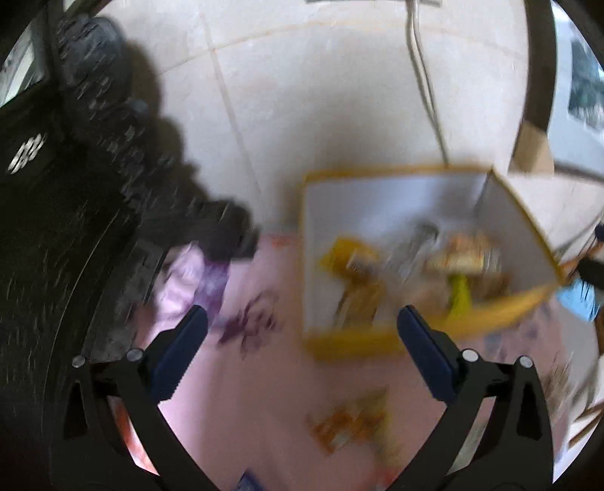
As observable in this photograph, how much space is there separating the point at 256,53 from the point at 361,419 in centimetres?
43.9

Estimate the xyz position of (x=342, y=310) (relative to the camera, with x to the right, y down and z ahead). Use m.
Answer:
(0.054, 0.091, 0.293)

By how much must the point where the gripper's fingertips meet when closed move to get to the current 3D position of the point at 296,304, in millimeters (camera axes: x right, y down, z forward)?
(-6, 54, 191)

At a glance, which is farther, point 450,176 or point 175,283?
point 175,283

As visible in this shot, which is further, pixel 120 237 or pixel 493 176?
pixel 120 237

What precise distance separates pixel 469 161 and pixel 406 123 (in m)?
0.14

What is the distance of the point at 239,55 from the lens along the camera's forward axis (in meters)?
0.21

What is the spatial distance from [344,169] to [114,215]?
0.38m

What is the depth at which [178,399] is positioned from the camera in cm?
23.7

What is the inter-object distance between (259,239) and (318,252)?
0.440 ft

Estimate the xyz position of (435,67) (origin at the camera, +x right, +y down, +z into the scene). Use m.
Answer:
(0.174, -0.225, 0.199)

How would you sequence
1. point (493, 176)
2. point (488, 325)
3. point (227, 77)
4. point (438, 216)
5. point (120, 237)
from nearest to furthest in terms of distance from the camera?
point (488, 325) < point (227, 77) < point (493, 176) < point (120, 237) < point (438, 216)

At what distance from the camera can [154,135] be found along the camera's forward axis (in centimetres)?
22.9

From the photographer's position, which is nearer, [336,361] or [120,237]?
[336,361]

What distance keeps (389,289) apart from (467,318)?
12.5cm

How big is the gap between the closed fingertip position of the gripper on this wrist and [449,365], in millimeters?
88

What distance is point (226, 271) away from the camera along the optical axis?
382 millimetres

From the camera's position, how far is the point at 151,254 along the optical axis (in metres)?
0.34

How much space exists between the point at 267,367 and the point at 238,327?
7.6cm

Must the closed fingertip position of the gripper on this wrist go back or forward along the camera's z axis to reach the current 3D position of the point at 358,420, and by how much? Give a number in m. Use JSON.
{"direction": "forward", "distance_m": 0.055}

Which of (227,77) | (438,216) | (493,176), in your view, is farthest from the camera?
(438,216)

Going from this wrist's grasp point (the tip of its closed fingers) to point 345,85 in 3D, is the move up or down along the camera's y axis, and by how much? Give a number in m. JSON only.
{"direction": "up", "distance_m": 0.231}

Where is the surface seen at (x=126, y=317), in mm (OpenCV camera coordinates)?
(-261, 114, 260)

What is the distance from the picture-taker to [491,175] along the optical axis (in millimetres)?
271

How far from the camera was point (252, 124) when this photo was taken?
293 mm

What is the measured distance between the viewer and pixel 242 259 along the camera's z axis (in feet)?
1.27

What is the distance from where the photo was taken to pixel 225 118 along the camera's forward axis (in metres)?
0.28
